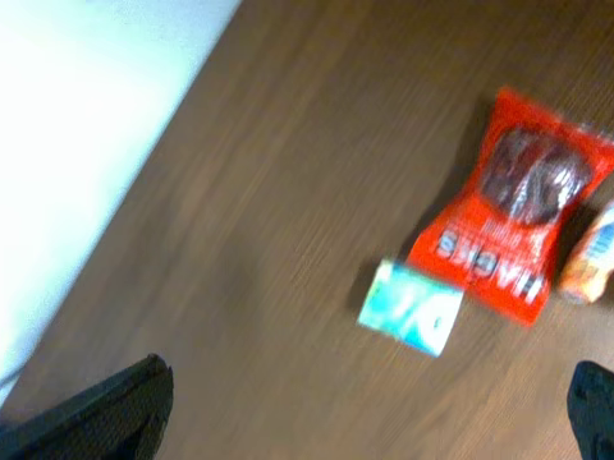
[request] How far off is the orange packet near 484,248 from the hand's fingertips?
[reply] About 10.0 inches
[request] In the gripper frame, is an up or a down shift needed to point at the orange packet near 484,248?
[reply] Down
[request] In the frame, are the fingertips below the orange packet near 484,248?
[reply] Yes
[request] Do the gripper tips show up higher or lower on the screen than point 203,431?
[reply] Higher
